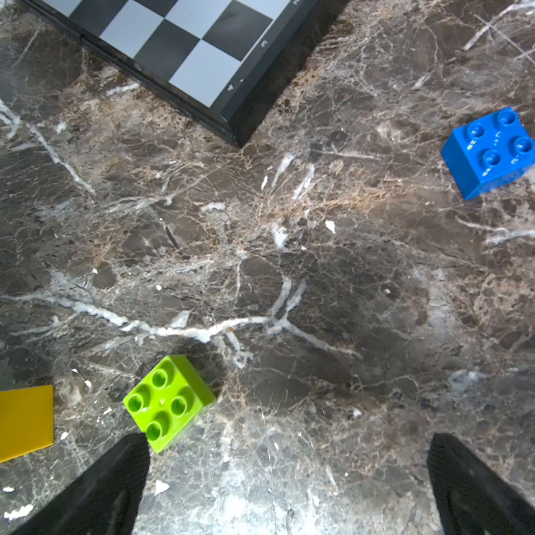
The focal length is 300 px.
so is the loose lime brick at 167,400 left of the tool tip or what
yes
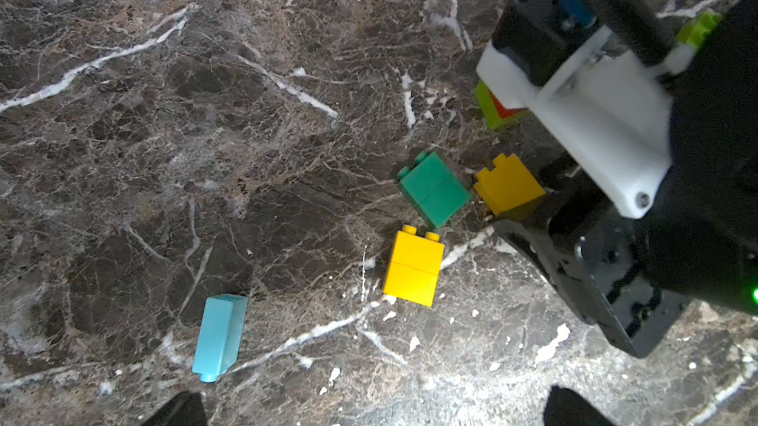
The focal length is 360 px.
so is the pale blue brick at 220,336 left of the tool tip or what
yes
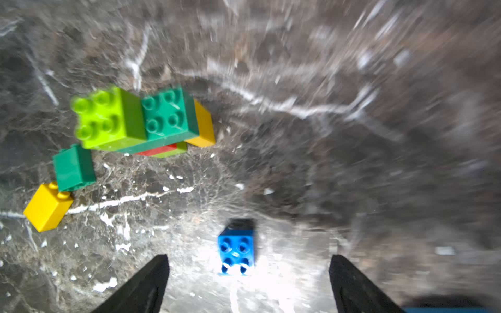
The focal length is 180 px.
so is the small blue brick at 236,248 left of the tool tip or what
yes
